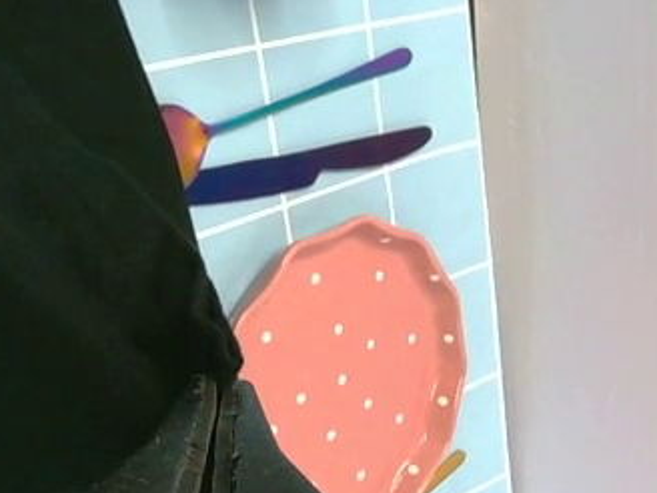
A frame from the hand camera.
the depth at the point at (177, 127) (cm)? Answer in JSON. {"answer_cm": 36.6}
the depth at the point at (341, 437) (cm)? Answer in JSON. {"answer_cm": 45.6}
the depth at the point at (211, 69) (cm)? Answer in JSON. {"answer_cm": 38.4}
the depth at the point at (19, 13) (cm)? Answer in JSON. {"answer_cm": 30.2}
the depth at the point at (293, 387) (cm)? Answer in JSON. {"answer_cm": 42.5}
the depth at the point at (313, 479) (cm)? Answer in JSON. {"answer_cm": 44.2}
